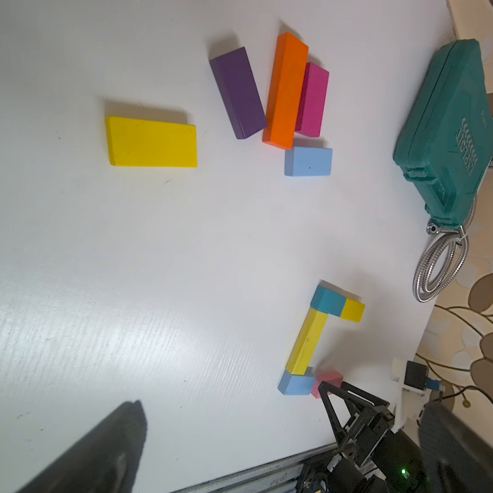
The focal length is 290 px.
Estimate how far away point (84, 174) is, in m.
0.196
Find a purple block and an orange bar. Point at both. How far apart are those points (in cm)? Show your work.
Purple block: at (230, 66), depth ≈ 23.0 cm
Orange bar: at (290, 50), depth ≈ 25.9 cm
Gap in the image plane ≈ 5.8 cm
Depth gap = 25.9 − 23.0 = 2.9 cm
Straight-line distance = √(gap in the image plane² + depth gap²) = √(5.8² + 2.9²) = 6.5 cm
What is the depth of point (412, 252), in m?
0.552
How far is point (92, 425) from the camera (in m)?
0.244
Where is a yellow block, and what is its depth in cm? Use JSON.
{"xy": [142, 143], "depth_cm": 20.1}
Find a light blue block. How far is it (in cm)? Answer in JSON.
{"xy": [304, 161], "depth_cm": 30.2}
